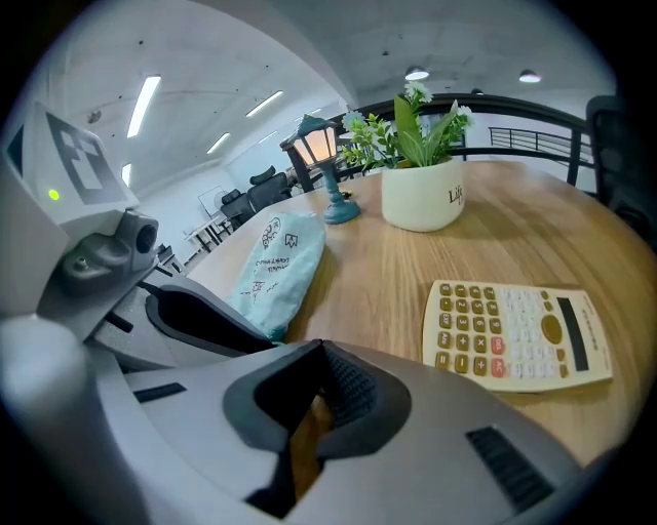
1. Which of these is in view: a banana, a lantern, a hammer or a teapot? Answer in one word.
Lantern
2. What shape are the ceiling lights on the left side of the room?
They are long, thin strips.
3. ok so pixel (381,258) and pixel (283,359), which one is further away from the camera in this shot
Pixel (381,258) is more distant.
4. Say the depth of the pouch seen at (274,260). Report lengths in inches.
Around 7.1 inches.
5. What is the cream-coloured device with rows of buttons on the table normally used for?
It is a calculator, used for doing arithmetic.
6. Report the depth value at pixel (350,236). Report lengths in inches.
About 8.8 inches from the camera.
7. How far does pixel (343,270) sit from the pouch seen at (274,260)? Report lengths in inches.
Around 3.2 inches.
